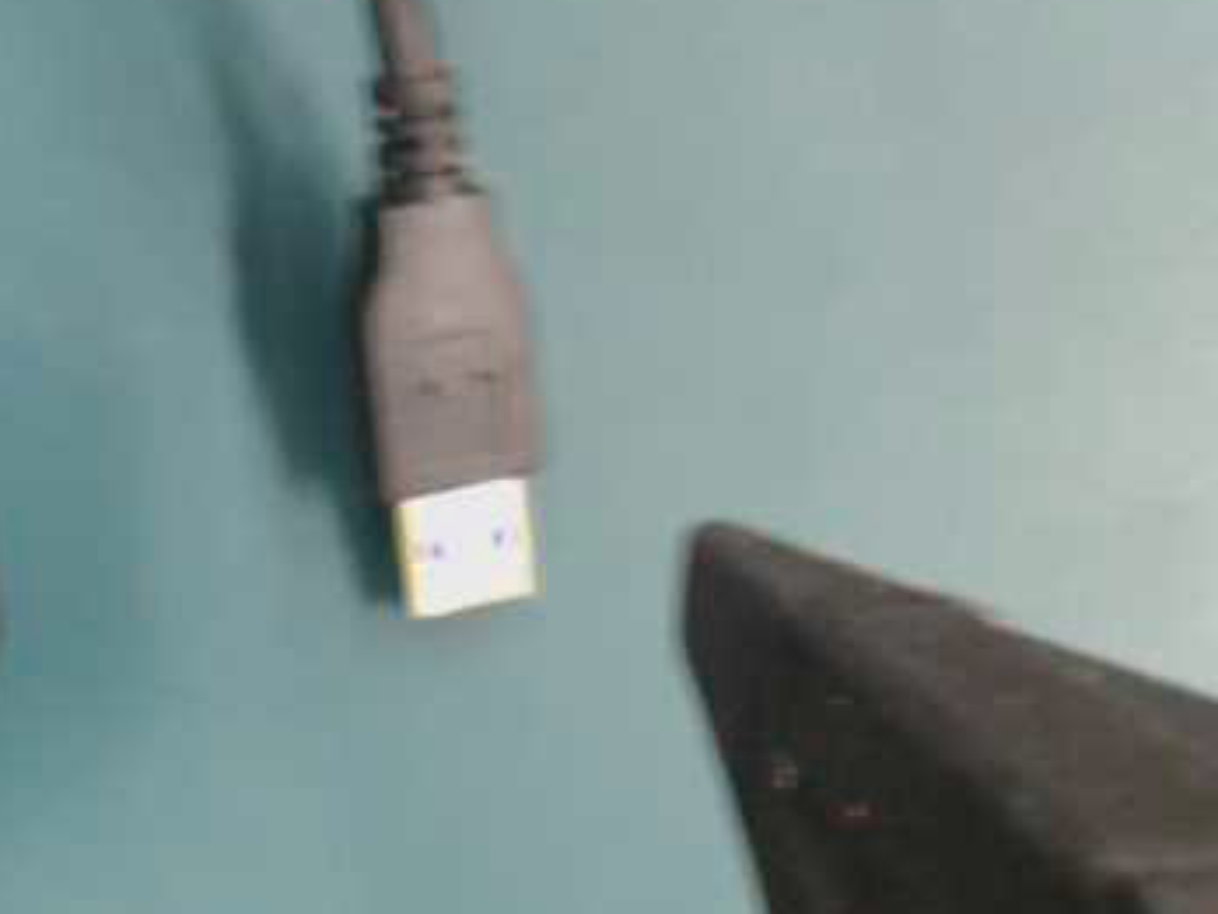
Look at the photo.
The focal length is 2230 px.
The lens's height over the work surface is 0.213 m.
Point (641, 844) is 0.000 m above the work surface.
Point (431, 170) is 0.019 m above the work surface.
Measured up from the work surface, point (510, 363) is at 0.017 m.
